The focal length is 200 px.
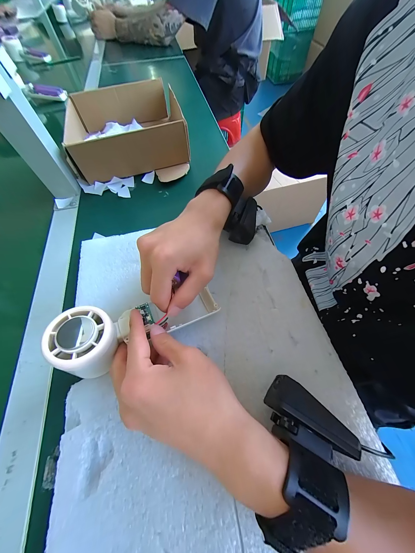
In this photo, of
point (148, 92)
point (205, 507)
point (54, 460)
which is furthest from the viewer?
point (148, 92)

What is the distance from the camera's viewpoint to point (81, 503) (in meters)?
0.17

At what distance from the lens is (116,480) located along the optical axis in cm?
17.3

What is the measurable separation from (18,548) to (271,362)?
257 millimetres

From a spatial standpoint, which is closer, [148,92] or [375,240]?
[375,240]

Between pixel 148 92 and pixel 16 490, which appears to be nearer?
pixel 16 490

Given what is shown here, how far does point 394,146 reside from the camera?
163mm

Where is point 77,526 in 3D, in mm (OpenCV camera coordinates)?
(-101, 195, 158)

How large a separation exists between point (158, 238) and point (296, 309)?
0.18 metres

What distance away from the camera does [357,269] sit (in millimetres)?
222

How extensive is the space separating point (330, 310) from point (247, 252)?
0.14 m

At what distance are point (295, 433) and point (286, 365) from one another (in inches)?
2.56

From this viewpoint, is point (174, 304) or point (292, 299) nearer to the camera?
point (174, 304)

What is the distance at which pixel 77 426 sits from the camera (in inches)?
7.54

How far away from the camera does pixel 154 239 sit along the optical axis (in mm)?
190

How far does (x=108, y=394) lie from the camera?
0.20 m

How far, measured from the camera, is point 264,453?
0.410 feet

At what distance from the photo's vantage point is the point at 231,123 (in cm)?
119.9

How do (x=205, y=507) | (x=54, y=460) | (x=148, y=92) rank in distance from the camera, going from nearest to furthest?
(x=205, y=507) < (x=54, y=460) < (x=148, y=92)

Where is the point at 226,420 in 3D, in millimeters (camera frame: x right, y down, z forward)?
(13, 95, 134)

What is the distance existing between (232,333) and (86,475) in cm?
17.9

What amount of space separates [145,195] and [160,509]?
39.9cm

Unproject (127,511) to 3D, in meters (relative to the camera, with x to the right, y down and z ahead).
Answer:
(-0.064, 0.189, 0.162)
